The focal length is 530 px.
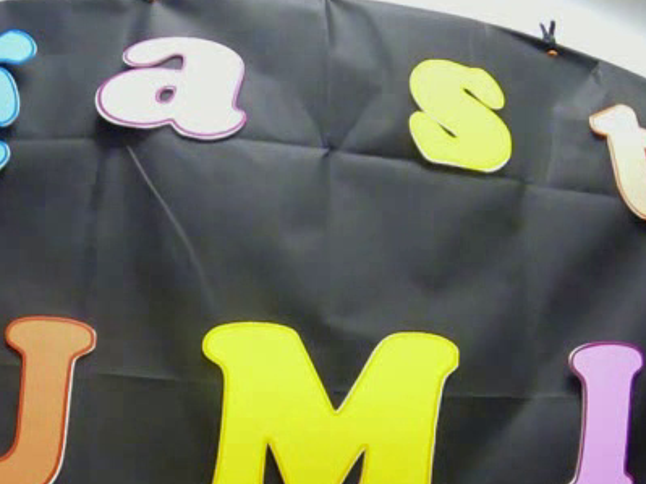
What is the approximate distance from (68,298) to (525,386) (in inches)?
24.29

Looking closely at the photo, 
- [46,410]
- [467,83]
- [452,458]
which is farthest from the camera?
[467,83]

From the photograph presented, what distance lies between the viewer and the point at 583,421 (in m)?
0.654

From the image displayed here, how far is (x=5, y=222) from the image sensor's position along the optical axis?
548mm

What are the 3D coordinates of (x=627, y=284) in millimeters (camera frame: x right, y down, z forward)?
(493, 39, 721)

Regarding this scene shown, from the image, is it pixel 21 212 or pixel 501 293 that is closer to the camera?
pixel 21 212

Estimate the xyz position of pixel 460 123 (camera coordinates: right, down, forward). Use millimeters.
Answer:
(215, -210, 753)

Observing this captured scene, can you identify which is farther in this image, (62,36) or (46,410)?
(62,36)

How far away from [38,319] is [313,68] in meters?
0.556

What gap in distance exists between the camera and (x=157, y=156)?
0.620 m

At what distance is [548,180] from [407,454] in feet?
1.677

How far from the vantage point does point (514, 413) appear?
0.650 m

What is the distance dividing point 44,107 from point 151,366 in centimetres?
43.0

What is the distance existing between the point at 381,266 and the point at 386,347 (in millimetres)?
114

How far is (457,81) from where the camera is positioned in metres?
0.785

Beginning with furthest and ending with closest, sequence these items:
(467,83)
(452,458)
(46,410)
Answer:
(467,83) > (452,458) > (46,410)

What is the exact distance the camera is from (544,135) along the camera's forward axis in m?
0.790

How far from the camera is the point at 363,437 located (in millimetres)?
577

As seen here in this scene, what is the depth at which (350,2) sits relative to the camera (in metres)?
0.812

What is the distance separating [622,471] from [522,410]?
0.796 ft

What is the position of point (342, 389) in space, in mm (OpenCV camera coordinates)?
(27, 196, 589)

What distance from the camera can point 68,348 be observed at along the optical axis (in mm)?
520

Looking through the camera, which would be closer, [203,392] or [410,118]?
[203,392]
